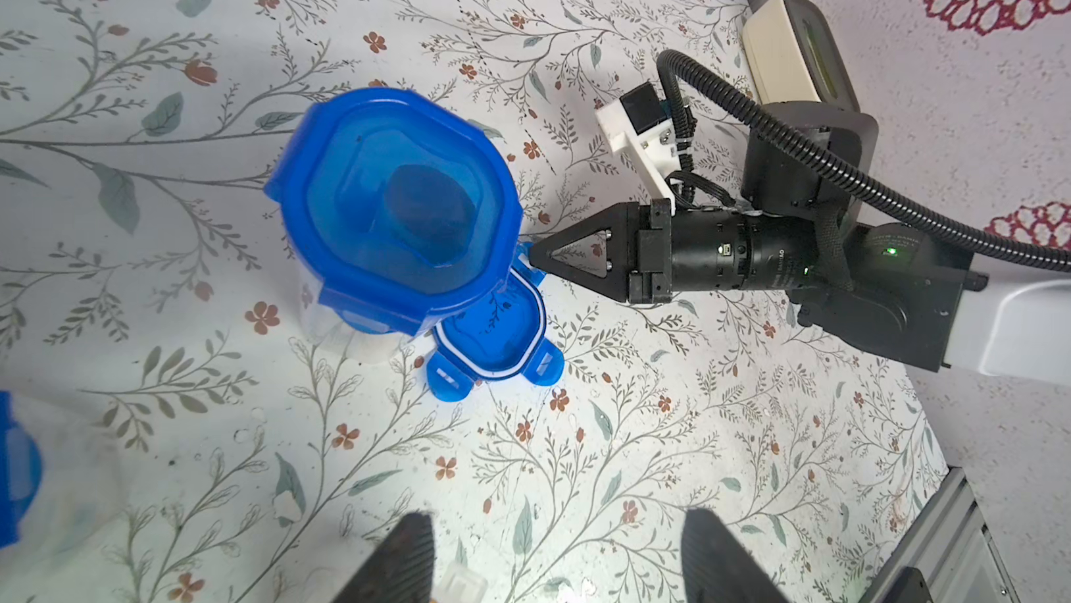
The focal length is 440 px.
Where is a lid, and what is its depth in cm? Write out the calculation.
Location: (391, 185)
Opposite edges: (345, 93), (450, 313)
Size in pixels = √((450 - 345)² + (313 - 93)²) = 244 px
Actual size ≈ 8.6 cm
Distance = focal length · actual size / size in pixels = 440 · 8.6 / 244 = 15.5 cm
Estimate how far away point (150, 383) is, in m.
0.22
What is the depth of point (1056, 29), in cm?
48.4
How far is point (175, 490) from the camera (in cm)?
21.2
